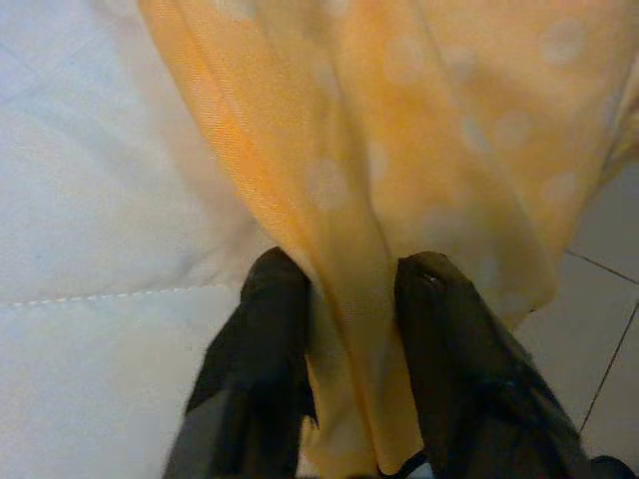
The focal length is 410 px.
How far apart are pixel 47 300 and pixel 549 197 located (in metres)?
0.133

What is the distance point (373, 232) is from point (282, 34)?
0.152ft

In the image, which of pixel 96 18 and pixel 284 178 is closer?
pixel 284 178

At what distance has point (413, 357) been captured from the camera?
0.080 metres

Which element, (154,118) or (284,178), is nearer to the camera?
(284,178)

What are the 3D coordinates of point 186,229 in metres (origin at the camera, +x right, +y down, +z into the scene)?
(-0.035, -0.002, 0.104)

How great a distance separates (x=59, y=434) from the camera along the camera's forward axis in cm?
9.5

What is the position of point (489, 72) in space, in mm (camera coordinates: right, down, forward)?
(43, -43, 106)

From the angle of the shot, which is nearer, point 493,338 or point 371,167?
point 493,338

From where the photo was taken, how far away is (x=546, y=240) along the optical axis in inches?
4.38

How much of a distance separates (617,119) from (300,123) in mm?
91

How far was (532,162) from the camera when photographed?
109mm

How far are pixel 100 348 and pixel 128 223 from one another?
0.032 meters

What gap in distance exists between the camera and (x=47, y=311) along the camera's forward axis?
0.341 ft

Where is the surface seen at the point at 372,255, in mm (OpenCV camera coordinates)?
(10, 4, 86)

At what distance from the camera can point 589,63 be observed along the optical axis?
0.109 meters

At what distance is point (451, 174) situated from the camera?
102 mm

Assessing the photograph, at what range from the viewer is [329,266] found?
8.1cm

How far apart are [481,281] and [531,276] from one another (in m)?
0.017

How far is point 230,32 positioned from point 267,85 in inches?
0.50

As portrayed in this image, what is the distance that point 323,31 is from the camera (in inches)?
3.82
